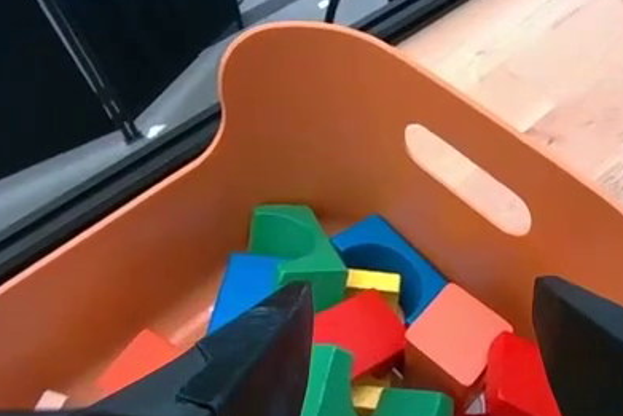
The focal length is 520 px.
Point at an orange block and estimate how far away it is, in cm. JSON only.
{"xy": [453, 333], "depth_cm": 18.7}
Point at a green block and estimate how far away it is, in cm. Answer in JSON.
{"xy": [287, 231], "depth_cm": 23.8}
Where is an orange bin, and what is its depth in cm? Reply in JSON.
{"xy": [329, 96], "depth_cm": 21.1}
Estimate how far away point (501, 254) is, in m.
0.197
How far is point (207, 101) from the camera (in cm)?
147.3
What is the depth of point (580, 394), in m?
0.084
